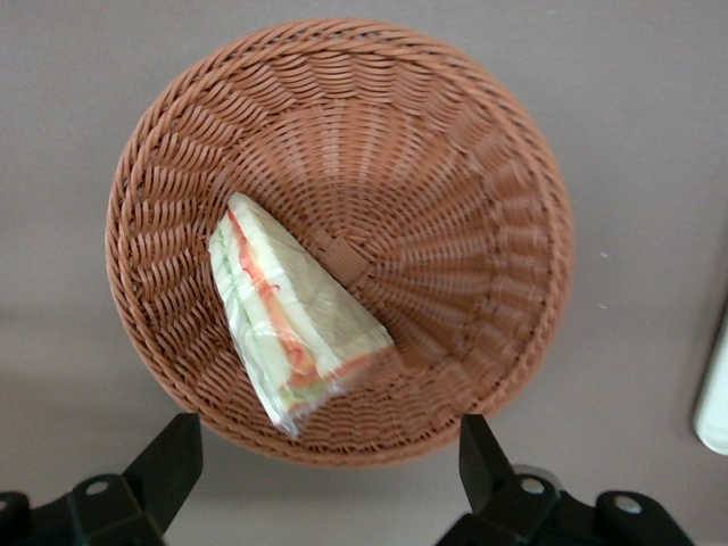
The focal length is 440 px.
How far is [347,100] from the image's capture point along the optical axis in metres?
0.283

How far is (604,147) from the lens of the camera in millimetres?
307

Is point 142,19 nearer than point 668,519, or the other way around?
point 668,519

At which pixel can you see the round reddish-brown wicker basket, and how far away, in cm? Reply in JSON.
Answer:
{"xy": [478, 171], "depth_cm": 29.4}

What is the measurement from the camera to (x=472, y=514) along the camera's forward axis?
8.8cm

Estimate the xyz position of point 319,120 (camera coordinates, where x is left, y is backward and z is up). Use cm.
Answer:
(3.1, -28.8, 10.4)

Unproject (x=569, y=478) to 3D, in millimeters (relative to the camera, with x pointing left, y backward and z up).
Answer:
(-185, -402, -183)

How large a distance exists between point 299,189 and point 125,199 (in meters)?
0.106

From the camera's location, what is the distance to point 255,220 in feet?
0.895

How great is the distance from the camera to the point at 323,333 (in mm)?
232

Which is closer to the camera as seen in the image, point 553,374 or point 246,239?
point 246,239

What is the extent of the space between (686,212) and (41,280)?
487 mm

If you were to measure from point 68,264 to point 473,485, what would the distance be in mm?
336

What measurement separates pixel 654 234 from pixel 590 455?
203 millimetres

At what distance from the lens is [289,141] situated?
0.960 ft

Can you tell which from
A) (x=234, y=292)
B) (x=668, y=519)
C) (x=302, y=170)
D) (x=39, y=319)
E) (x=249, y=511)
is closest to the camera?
(x=668, y=519)

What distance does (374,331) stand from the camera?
0.931 ft

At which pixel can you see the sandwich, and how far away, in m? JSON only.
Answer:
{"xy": [298, 313], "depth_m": 0.235}

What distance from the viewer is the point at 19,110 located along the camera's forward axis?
29.6 centimetres
